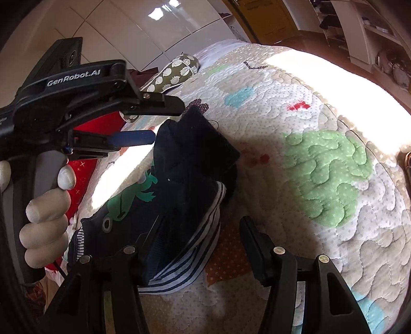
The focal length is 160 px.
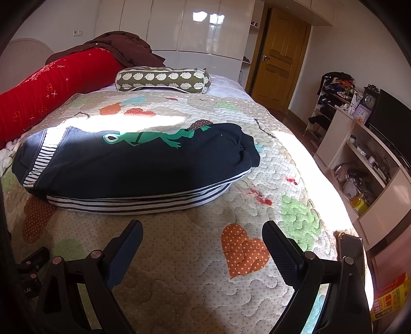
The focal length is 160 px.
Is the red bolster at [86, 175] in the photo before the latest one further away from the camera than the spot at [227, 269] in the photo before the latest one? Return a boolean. true
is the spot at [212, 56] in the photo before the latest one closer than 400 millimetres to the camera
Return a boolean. false
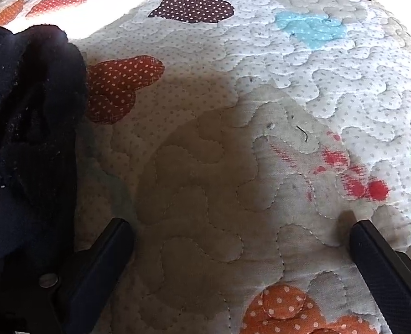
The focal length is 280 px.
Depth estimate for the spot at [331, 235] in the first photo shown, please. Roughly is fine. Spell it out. seventy-two millimetres
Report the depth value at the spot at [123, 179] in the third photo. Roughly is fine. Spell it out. one hundred twenty-eight millimetres
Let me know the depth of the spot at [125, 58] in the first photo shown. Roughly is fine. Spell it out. one thousand five hundred fifty-one millimetres
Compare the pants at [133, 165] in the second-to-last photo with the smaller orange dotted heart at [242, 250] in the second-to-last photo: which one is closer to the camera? the smaller orange dotted heart
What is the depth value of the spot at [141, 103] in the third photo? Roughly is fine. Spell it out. one hundred fifty-four millimetres
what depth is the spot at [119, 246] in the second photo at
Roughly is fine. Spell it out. seventy-two millimetres
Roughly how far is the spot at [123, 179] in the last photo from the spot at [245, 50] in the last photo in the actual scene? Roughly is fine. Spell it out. one hundred fourteen millimetres
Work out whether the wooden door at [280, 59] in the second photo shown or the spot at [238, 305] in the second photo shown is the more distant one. the wooden door at [280, 59] in the second photo shown
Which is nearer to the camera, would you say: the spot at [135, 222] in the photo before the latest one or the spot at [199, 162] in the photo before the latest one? the spot at [135, 222] in the photo before the latest one
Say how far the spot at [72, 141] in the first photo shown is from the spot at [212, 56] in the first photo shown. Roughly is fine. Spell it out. seven hundred seventy-six millimetres
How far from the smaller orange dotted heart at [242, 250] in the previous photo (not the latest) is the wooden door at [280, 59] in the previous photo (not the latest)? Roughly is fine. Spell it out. two thousand nine hundred ninety-seven millimetres
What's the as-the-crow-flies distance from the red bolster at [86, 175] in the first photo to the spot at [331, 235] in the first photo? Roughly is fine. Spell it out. seven hundred ninety-nine millimetres
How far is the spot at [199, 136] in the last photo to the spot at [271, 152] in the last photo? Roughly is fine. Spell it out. thirty-six millimetres
